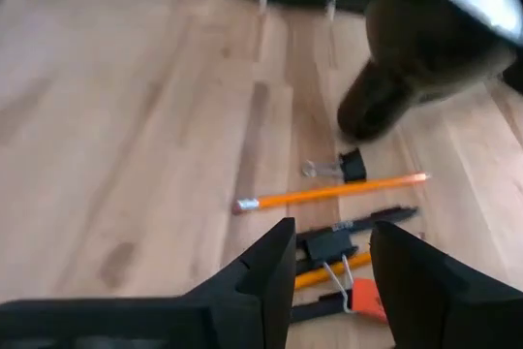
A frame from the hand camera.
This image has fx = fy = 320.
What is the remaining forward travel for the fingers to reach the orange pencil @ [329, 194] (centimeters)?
Roughly 14.3 cm.
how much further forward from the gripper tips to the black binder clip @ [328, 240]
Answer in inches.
That'd be 3.9 in.
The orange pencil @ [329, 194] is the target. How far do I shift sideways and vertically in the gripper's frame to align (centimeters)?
It's 0.8 cm right and 5.1 cm down in the gripper's frame.
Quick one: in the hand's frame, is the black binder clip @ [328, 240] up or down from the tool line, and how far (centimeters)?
Move 6.8 cm down.
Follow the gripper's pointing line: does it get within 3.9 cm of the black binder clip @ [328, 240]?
No.
